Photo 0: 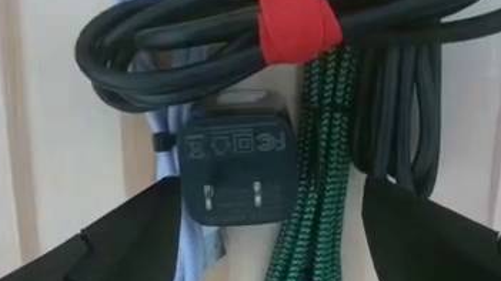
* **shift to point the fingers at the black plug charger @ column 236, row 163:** Left 0.9 centimeters, then up 0.2 centimeters.
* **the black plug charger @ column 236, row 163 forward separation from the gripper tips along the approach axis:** 1.3 centimeters.
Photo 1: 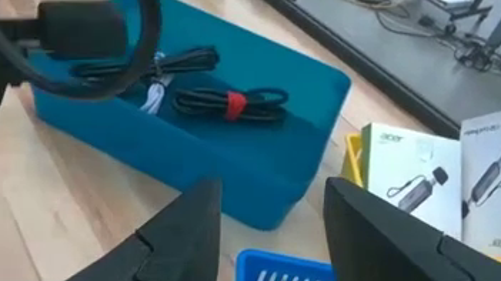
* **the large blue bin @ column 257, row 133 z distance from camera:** 46.4 centimeters.
